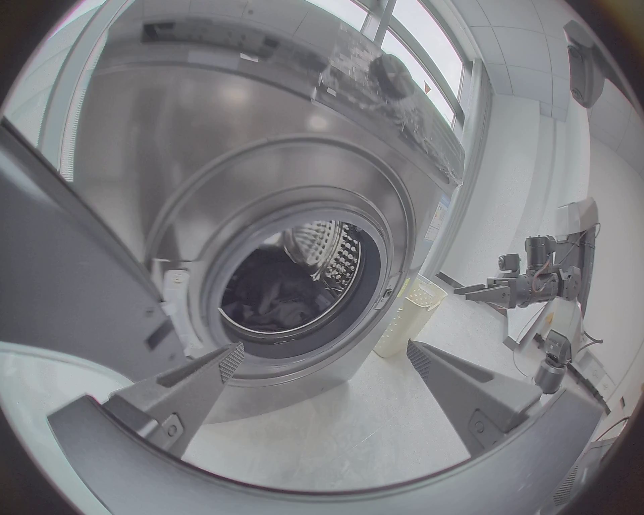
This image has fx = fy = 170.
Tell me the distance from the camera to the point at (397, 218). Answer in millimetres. about 263 millimeters
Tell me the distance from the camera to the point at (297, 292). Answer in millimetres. about 434 millimeters
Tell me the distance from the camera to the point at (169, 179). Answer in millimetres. about 102 millimeters
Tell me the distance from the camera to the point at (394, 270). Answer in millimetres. about 342 millimeters
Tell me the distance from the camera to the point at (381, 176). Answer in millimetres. about 204 millimeters
